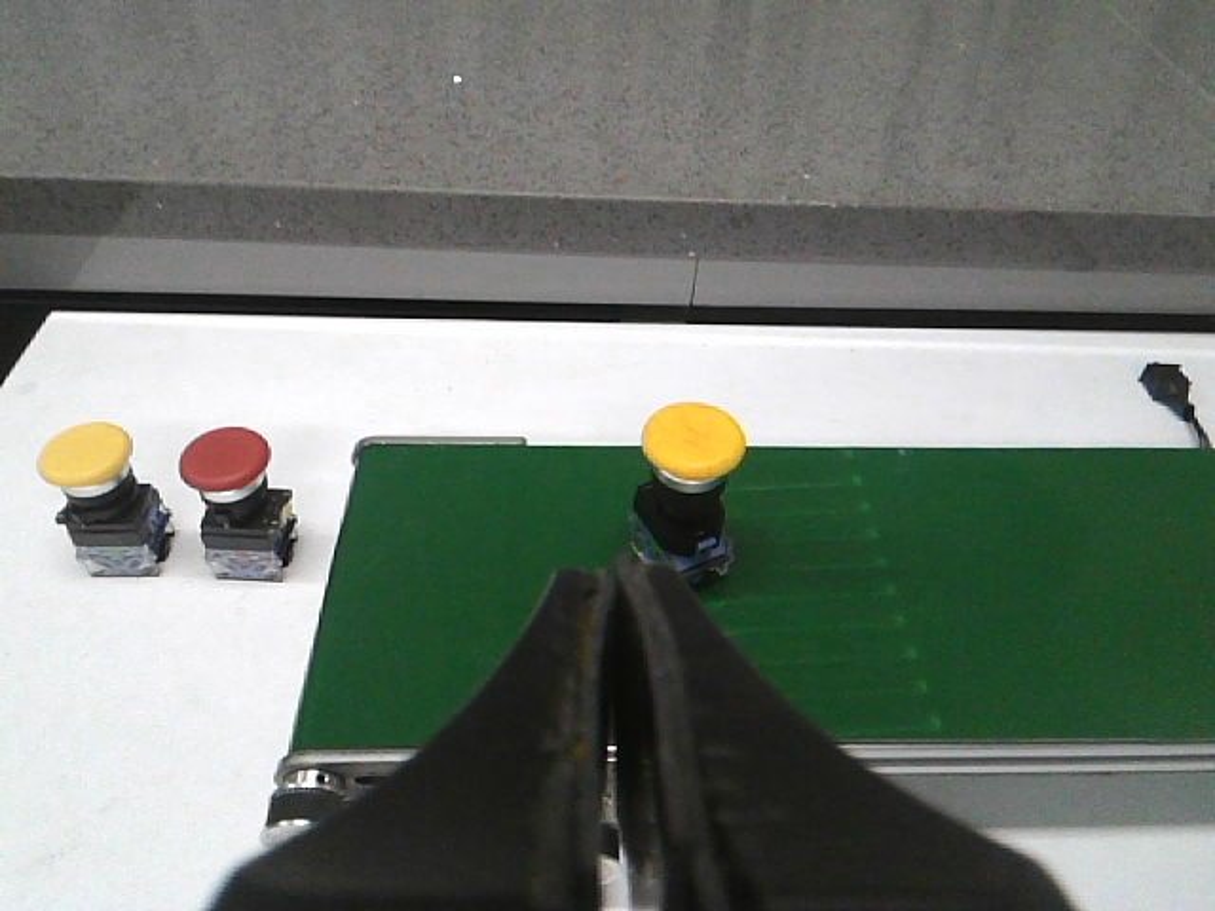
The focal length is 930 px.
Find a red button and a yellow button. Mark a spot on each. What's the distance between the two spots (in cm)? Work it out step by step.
Red button: pixel (230, 456), depth ≈ 41.9 cm
Yellow button: pixel (693, 441), depth ≈ 34.8 cm
Gap in the image plane ≈ 20.1 cm
Depth gap = 41.9 - 34.8 = 7.1 cm
Straight-line distance = √(gap in the image plane² + depth gap²) = √(20.1² + 7.1²) = 21.3 cm
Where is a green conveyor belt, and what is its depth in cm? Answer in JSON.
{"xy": [921, 593], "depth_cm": 38.5}
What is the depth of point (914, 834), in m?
0.06
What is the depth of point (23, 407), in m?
0.54
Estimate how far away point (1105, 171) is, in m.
0.60
